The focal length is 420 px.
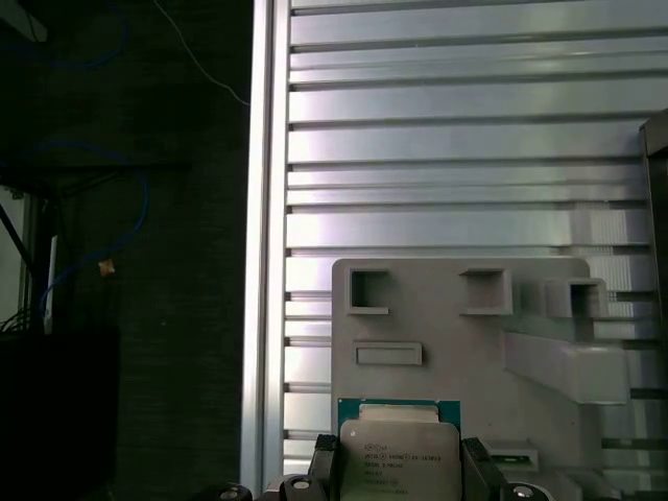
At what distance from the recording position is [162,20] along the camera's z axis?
1369 millimetres

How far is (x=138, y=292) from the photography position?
1.29m

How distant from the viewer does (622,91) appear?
37.5 centimetres

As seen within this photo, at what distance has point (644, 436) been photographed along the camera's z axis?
0.34 metres

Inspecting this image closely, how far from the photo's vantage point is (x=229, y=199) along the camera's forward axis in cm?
129.6

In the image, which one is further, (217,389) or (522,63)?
(217,389)

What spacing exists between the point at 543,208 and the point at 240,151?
1094 mm

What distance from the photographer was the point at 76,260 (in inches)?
51.29

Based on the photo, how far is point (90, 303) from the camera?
1.29 m

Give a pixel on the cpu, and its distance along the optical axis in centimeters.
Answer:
(399, 454), 14.4 centimeters

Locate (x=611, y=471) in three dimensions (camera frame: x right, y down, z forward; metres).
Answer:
(0.232, 0.179, 0.342)

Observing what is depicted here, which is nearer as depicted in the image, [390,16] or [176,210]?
[390,16]

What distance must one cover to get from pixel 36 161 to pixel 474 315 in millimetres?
1529

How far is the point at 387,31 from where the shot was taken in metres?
0.40

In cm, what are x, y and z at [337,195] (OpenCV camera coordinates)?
(0.4, -5.8, 39.0)

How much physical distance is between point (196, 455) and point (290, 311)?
3.550ft

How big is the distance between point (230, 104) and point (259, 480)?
1215mm
